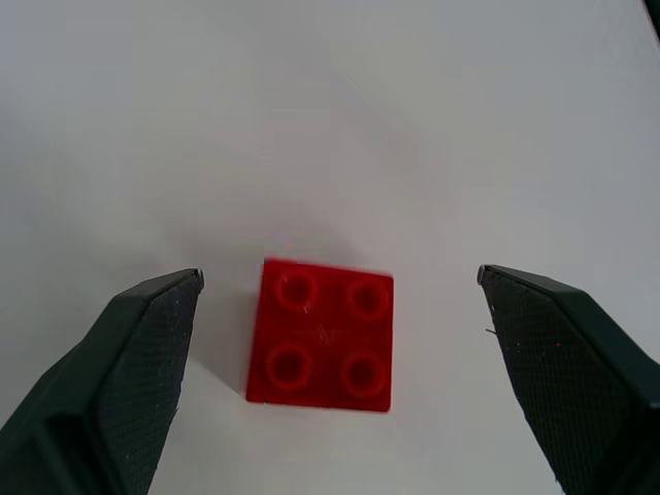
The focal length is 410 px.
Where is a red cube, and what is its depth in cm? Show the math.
Position in the image: (323, 333)
Endpoints: (317, 407), (329, 266)
Size in pixels = sqrt((329 - 317)^2 + (407 - 266)^2) = 142 px
Real size ≈ 3.3 cm
Distance = focal length * real size / size in pixels = 410 * 3.3 / 142 = 9.5 cm
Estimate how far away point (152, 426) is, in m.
0.072
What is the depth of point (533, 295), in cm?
7.9
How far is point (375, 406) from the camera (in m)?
0.093
